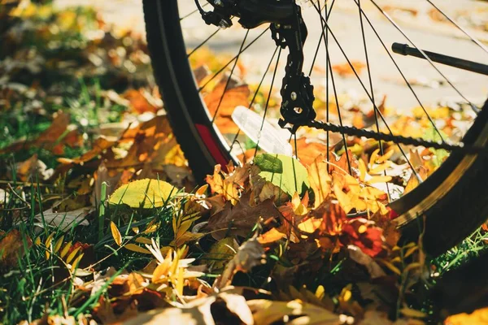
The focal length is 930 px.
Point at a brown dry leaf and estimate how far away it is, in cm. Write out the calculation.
Pixel: (240, 217)
Endpoints: (206, 229), (274, 205)
Apparent size = sqrt((274 - 206)**2 + (229 - 205)**2) = 72 px
Physical size ~ 9.1 cm
Distance = focal length * physical size / apparent size = 930 * 9.1 / 72 = 117.5 cm
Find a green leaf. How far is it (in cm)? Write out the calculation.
Pixel: (143, 193)
Endpoints: (110, 197), (176, 190)
Apparent size = sqrt((176 - 110)**2 + (197 - 190)**2) = 66 px
Physical size ~ 8.7 cm
Distance = focal length * physical size / apparent size = 930 * 8.7 / 66 = 122.6 cm
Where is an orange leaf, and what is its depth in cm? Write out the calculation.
Pixel: (319, 179)
Endpoints: (318, 156), (320, 204)
Apparent size = sqrt((320 - 318)**2 + (204 - 156)**2) = 48 px
Physical size ~ 5.8 cm
Distance = focal length * physical size / apparent size = 930 * 5.8 / 48 = 112.4 cm
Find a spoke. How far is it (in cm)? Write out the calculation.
Pixel: (338, 113)
Endpoints: (320, 15), (351, 173)
Apparent size = sqrt((351 - 320)**2 + (173 - 15)**2) = 161 px
Physical size ~ 21.5 cm
Distance = focal length * physical size / apparent size = 930 * 21.5 / 161 = 124.2 cm
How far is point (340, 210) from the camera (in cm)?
105.4
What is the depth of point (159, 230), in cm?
117.8
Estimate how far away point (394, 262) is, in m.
1.05
